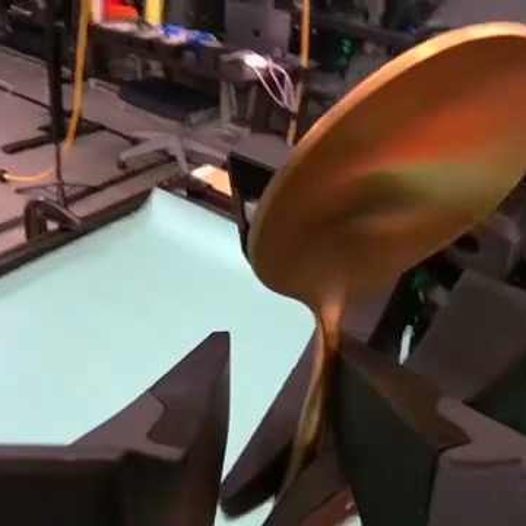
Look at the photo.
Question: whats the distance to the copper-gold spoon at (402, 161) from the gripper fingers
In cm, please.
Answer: 4.9

